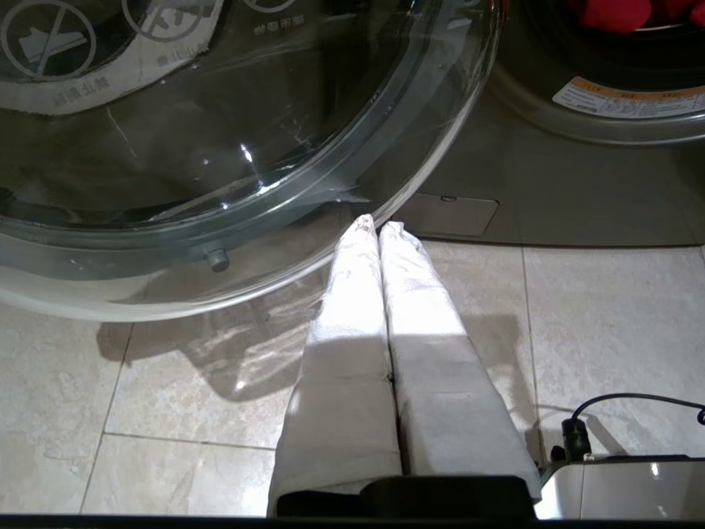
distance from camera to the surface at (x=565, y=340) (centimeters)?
The camera is 84 cm from the surface at (x=565, y=340).
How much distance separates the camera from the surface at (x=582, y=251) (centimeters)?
It's 92 cm away.
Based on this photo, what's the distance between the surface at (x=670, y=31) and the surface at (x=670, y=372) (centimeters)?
About 53 cm apart.
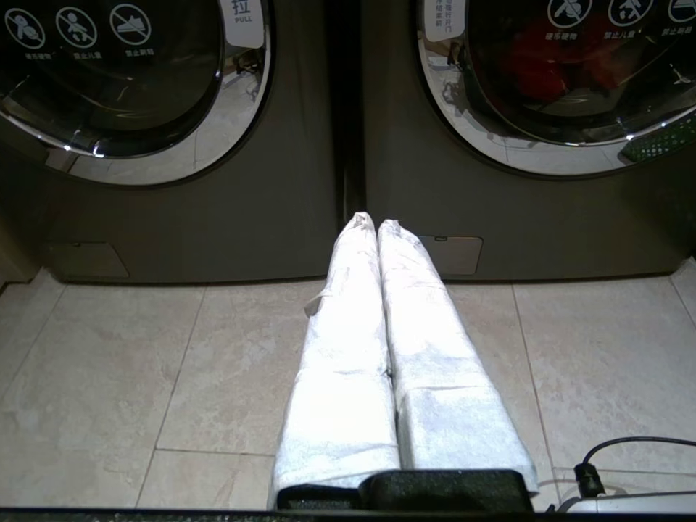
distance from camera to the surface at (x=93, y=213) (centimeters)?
The camera is 91 cm from the surface at (x=93, y=213).
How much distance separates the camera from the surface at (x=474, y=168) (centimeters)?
It's 82 cm away.
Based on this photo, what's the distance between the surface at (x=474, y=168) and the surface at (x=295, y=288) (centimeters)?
About 48 cm apart.
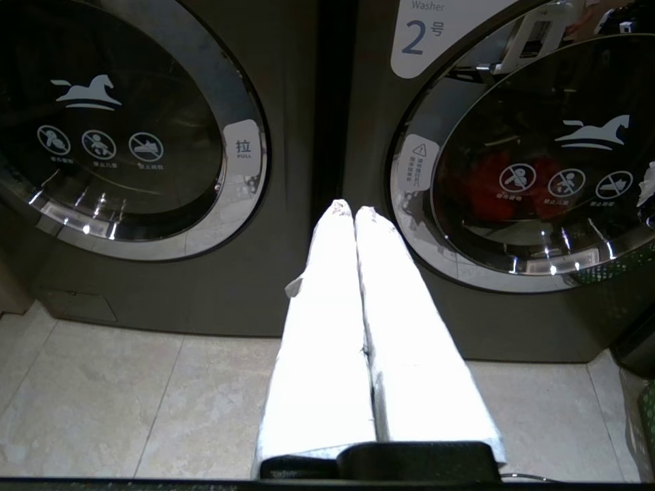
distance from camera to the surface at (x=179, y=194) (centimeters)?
The camera is 79 cm from the surface at (x=179, y=194).
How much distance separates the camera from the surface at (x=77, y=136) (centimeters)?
It's 71 cm away.
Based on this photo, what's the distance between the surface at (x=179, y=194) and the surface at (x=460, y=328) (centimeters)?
About 67 cm apart.
